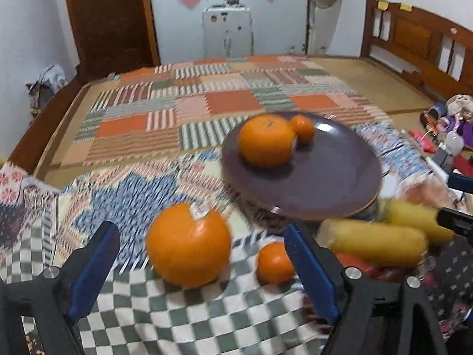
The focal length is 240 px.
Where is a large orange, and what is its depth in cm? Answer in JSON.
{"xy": [189, 251], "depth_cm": 15.1}
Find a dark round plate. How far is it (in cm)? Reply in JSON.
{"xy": [329, 178], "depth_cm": 24.2}
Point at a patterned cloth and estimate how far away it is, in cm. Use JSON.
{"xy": [110, 197], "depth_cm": 26.8}
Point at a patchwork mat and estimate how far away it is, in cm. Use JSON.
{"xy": [225, 105], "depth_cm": 80.9}
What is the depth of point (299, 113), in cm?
32.8
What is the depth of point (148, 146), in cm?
66.0
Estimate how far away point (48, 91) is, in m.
1.456
